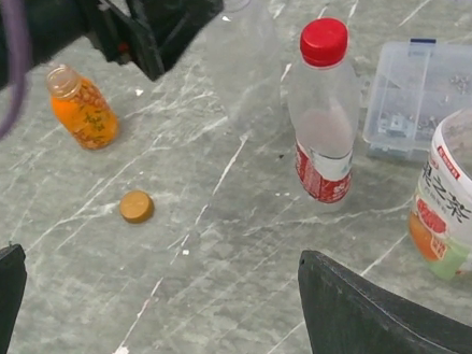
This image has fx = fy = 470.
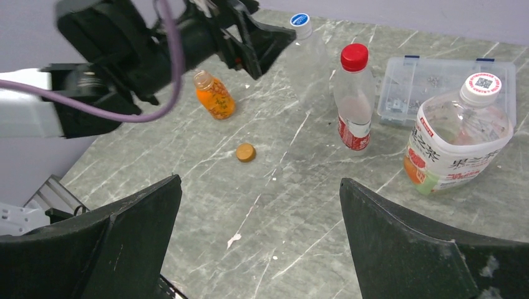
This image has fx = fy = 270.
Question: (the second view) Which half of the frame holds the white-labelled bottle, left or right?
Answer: right

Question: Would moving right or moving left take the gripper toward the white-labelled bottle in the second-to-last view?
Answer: right

